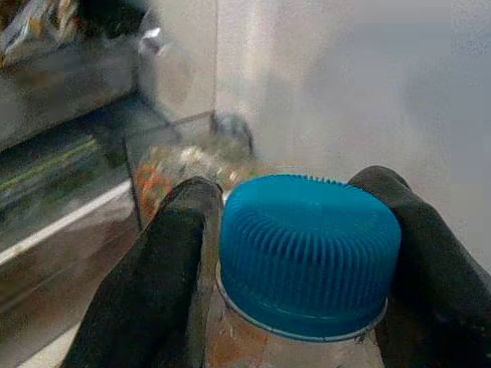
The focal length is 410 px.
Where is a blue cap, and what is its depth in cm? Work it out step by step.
Position in the image: (310, 245)
Edges: (220, 243), (392, 273)
Size in pixels = √((392 − 220)² + (273 − 243)²) = 175 px
True size ≈ 2.9 cm
Distance from the camera = focal length × true size ÷ size in pixels = 410 × 2.9 ÷ 175 = 6.8 cm
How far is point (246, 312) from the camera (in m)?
0.069
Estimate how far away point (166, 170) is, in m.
0.352
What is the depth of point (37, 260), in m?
0.429
